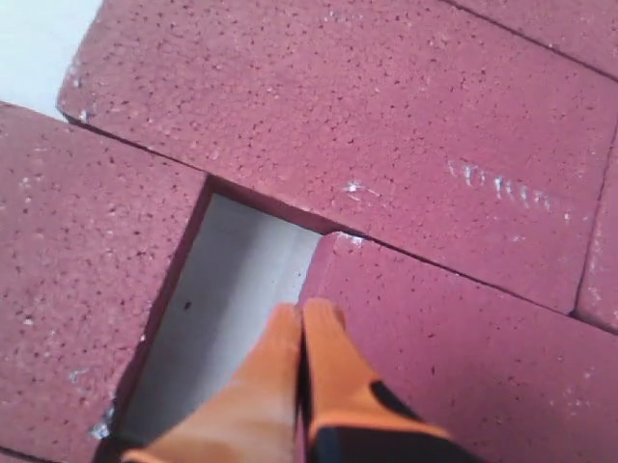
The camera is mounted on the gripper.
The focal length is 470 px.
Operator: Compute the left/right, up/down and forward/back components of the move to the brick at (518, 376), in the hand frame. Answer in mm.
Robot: right 92mm, down 67mm, forward 66mm
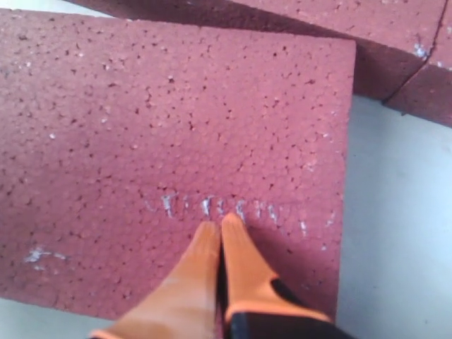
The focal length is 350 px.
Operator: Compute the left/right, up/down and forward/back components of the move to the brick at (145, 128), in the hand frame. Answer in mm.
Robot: left 29mm, up 35mm, forward 26mm
